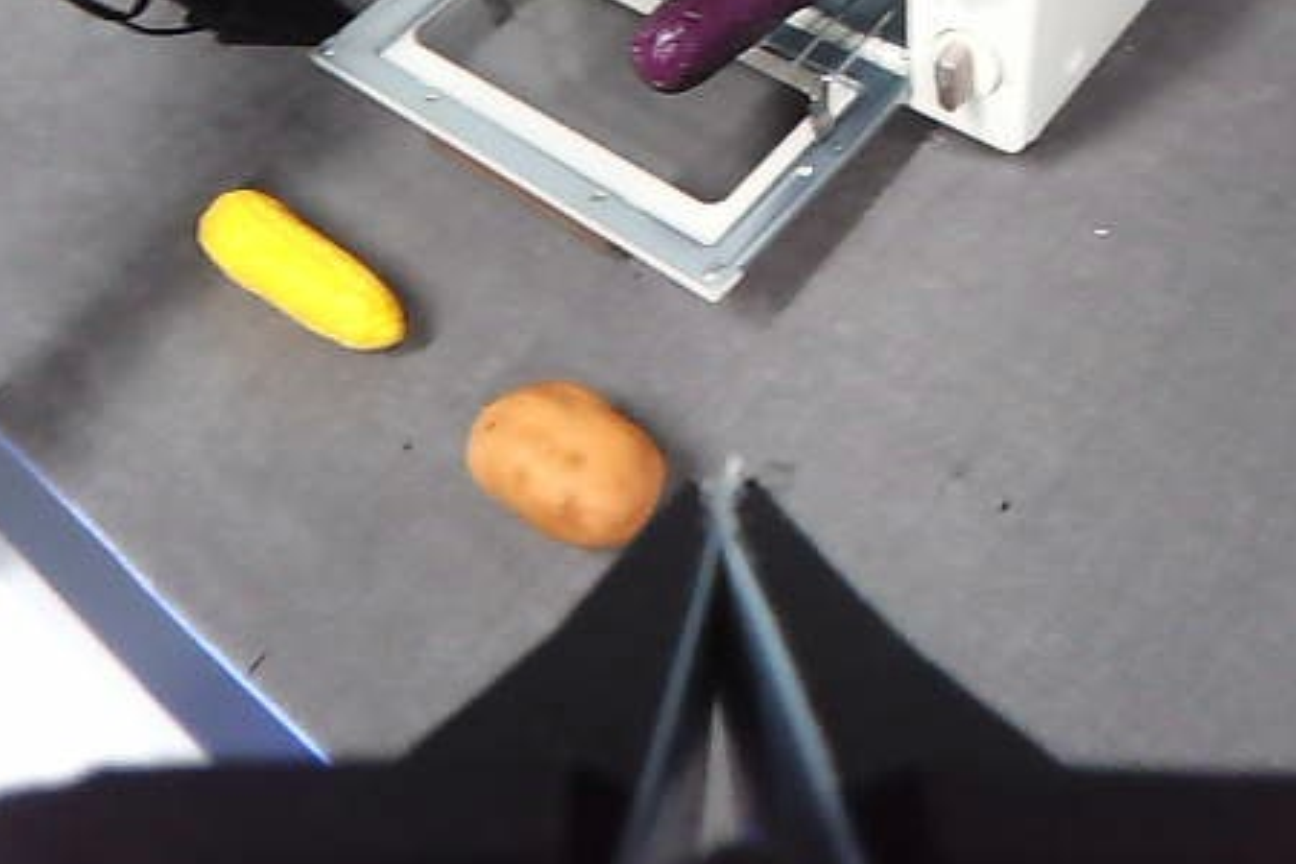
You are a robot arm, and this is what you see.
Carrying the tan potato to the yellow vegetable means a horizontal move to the left in the frame.
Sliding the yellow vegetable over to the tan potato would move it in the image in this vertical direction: down.
